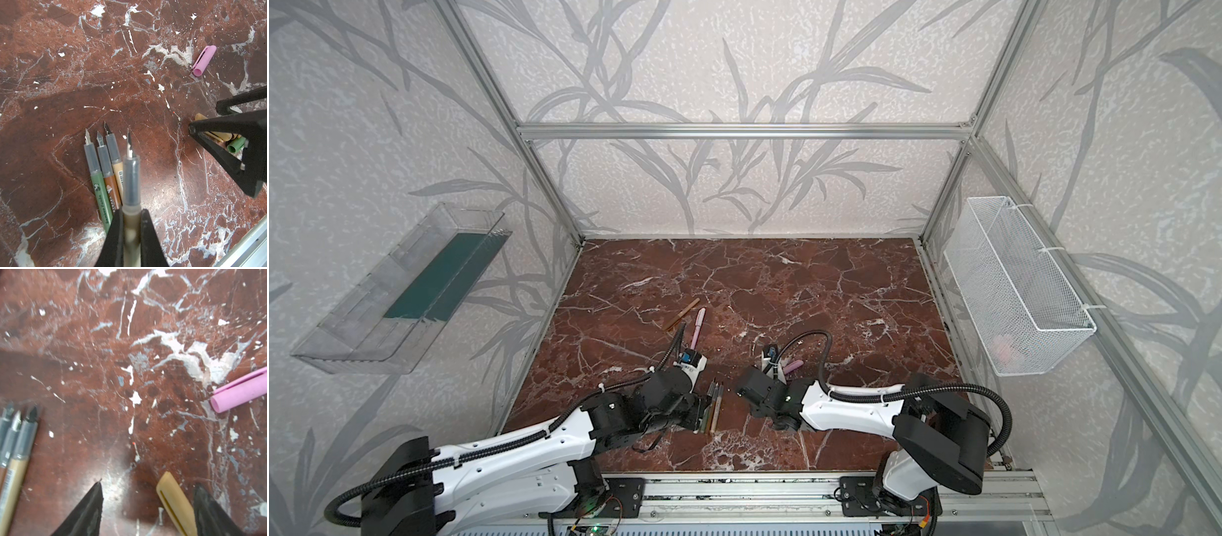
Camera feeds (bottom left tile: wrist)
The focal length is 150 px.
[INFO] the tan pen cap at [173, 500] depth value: 11.5 centimetres.
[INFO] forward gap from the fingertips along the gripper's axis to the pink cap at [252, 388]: 4.0 centimetres.
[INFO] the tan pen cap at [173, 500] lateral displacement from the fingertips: Right by 2.3 centimetres.
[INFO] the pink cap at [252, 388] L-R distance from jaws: Right by 8.0 centimetres.
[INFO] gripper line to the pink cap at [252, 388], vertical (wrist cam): Up by 4.8 centimetres.
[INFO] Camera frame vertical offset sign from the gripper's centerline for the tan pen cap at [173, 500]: Down.
